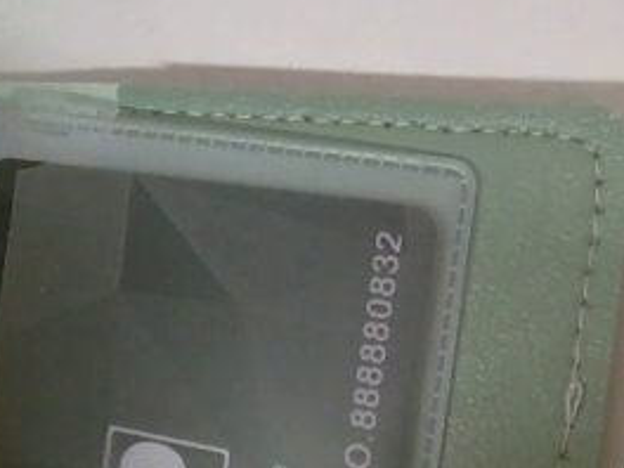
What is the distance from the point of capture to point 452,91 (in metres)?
0.099

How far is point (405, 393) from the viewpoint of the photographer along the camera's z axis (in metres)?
0.090

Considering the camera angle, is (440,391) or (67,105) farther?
(67,105)

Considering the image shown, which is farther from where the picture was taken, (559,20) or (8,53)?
(8,53)

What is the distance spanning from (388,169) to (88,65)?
0.044m

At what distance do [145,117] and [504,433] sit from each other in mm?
53

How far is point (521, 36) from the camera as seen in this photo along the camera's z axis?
0.097m

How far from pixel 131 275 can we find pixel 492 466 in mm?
44

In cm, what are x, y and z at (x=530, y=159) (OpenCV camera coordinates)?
(2.1, -0.7, 9.1)

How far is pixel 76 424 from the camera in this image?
0.103 meters

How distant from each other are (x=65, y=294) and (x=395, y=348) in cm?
3.8

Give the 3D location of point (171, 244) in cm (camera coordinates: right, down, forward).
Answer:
(-1.5, 0.1, 10.2)

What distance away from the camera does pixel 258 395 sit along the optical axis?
0.314 feet

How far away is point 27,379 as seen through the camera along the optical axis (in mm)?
106

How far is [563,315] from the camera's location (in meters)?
0.087

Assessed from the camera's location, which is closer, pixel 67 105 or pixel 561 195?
pixel 561 195

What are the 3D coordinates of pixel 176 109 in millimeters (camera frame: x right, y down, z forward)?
(-15, -14, 108)

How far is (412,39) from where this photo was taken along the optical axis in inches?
4.00

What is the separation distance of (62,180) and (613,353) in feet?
0.205

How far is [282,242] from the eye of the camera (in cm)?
9.7

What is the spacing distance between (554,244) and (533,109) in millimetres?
15
